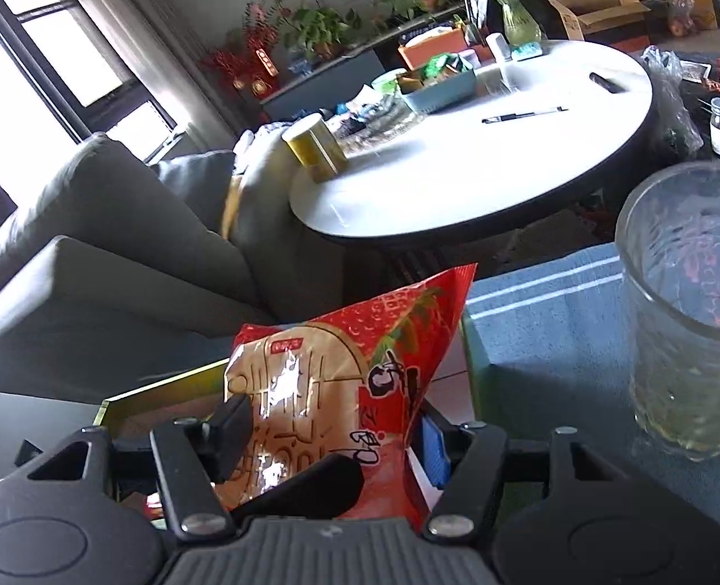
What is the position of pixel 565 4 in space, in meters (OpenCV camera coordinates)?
(0.988, -1.338, 1.452)

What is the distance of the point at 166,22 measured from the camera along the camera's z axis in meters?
1.717

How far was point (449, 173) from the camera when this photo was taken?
1.902 feet

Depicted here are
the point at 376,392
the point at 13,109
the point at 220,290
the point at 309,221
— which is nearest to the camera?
the point at 376,392

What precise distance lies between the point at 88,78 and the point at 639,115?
2.115 meters

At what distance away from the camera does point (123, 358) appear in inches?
21.32

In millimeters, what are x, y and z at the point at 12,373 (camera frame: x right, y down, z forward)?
(-578, 133, 516)

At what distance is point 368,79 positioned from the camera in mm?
1912

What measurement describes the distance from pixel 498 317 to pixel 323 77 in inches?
79.39

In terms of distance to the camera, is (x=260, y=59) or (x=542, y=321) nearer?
(x=542, y=321)

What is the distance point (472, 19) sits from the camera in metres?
0.862

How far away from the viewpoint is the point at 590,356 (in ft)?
0.631

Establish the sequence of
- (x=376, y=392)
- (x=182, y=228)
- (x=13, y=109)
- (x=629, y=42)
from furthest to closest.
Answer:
1. (x=629, y=42)
2. (x=13, y=109)
3. (x=182, y=228)
4. (x=376, y=392)

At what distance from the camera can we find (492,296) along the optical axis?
256mm

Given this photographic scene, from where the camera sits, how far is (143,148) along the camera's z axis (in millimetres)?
1744

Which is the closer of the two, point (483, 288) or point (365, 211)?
point (483, 288)

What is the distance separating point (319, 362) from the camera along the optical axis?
12.8cm

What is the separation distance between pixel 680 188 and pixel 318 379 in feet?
0.484

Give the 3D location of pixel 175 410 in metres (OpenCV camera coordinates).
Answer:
(-0.125, 0.080, 0.259)

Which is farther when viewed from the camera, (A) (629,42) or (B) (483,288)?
(A) (629,42)

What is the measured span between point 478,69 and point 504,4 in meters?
0.182

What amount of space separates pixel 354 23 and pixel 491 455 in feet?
7.292

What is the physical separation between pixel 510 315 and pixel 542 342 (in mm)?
30
